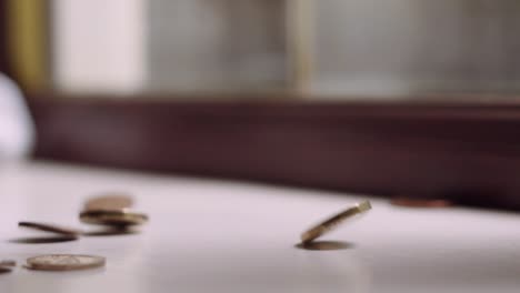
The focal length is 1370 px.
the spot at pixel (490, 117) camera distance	541 mm
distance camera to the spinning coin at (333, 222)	420 mm
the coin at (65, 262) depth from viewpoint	397 mm
